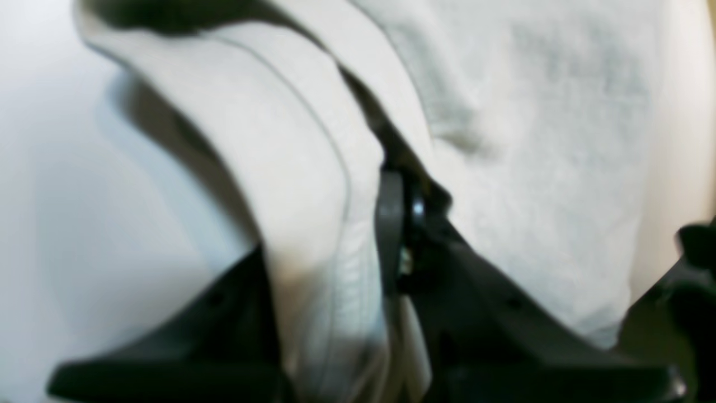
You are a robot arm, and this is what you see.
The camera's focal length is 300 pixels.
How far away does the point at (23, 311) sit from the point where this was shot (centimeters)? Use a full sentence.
The distance from the camera to the point at (23, 311) is 7cm.
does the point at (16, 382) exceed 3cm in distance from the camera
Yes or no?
Yes
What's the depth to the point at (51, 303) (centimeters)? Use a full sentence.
The camera sees the point at (51, 303) at a depth of 7cm.
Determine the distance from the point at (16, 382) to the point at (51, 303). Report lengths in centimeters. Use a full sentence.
The distance separating the point at (16, 382) and the point at (51, 303) is roughly 2cm.
